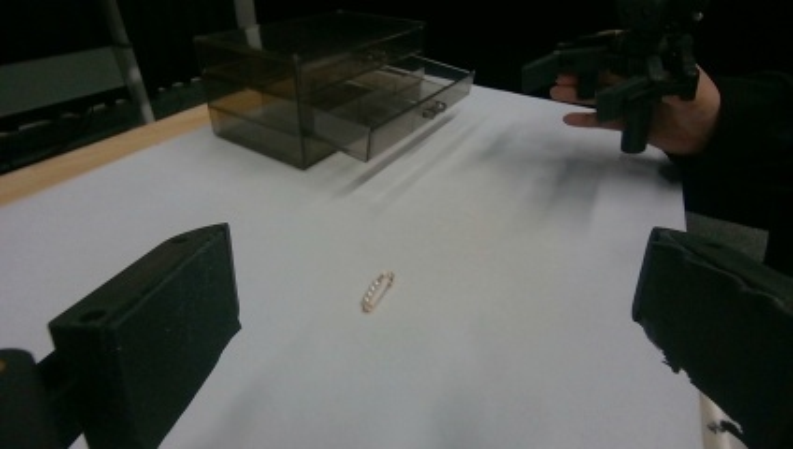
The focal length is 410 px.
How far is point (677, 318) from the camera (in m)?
0.077
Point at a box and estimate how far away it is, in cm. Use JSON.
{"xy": [322, 85], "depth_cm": 37.5}
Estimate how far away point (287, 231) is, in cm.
32.4
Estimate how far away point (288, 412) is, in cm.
20.5
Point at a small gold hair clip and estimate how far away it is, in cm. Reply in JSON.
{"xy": [380, 285], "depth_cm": 28.1}
